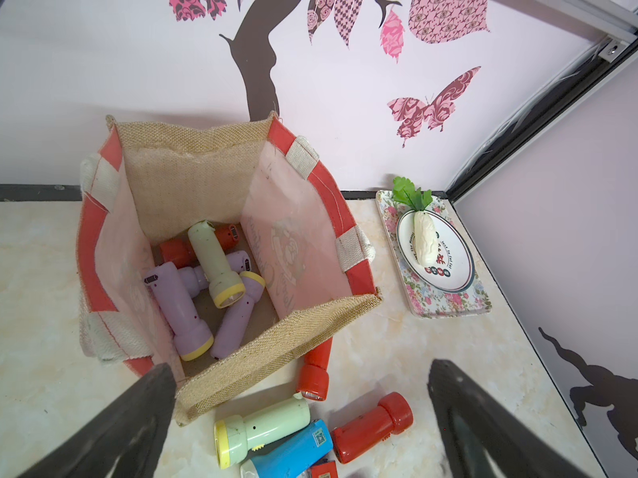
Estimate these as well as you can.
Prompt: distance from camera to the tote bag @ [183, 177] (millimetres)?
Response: Roughly 300 millimetres.

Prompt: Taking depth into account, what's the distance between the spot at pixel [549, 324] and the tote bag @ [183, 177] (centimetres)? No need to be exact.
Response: Approximately 83 centimetres.

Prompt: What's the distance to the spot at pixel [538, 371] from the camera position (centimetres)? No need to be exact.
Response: I'd estimate 60 centimetres.

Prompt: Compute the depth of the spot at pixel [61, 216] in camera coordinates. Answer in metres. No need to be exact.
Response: Around 0.38 metres.

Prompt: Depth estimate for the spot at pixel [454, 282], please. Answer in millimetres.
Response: The depth is 619 millimetres.

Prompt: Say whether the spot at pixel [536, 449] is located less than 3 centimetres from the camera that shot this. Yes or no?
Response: no

